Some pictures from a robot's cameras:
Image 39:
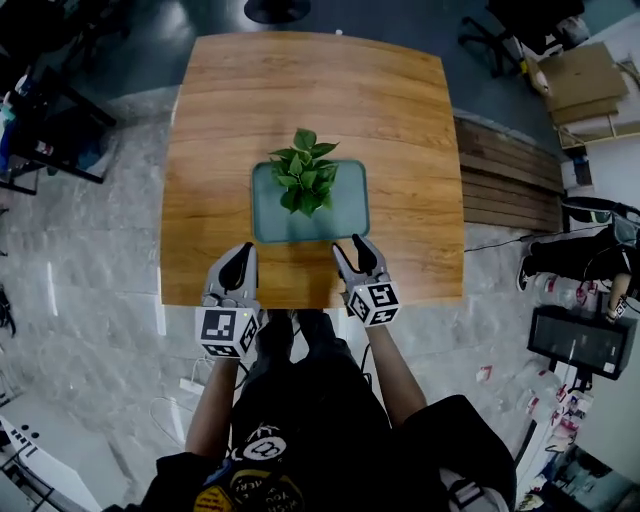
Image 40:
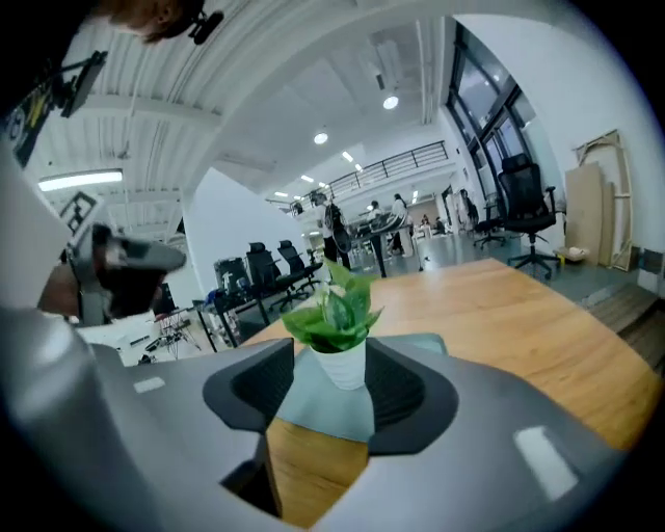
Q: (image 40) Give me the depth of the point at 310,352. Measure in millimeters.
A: 377
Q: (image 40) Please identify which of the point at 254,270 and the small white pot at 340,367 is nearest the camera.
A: small white pot at 340,367
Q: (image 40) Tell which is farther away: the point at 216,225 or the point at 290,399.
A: point at 216,225
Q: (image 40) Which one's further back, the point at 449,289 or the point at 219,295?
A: point at 219,295
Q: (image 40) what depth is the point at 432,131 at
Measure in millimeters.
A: 4427
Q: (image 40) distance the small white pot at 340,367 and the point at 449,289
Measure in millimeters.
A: 503
